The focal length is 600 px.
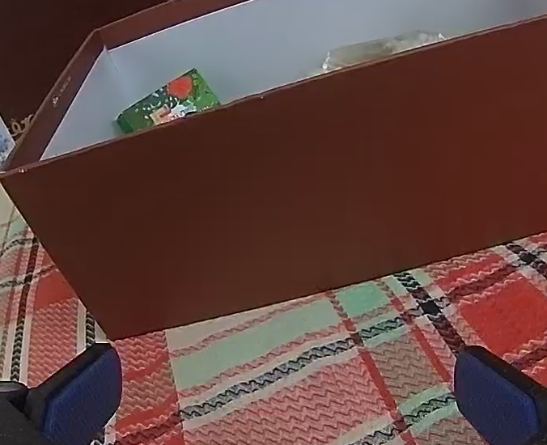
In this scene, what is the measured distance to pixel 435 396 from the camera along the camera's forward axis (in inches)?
7.90

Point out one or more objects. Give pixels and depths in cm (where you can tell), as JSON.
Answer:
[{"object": "small green patterned packet", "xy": [171, 101]}, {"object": "brown cardboard box", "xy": [365, 192], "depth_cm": 24.1}]

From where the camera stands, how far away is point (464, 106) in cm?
21.6

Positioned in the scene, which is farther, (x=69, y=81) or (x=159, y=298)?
(x=69, y=81)

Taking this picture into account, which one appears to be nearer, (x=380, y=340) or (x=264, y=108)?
(x=264, y=108)

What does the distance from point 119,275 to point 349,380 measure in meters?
0.116

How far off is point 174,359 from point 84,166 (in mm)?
100

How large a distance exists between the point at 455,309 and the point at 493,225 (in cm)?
4.4

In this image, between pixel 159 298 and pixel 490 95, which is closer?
pixel 490 95

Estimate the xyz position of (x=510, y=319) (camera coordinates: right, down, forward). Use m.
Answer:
(0.092, 0.038, 0.219)

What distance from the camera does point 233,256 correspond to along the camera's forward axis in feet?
0.856

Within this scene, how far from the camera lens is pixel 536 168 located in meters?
0.234

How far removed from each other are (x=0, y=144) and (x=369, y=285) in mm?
459

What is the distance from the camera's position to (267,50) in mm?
388

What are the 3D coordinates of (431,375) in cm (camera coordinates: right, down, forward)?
(5.8, 5.7, 21.0)

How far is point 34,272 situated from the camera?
38.4 cm

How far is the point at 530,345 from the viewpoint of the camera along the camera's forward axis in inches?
8.03

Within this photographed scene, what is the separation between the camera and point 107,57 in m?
0.381
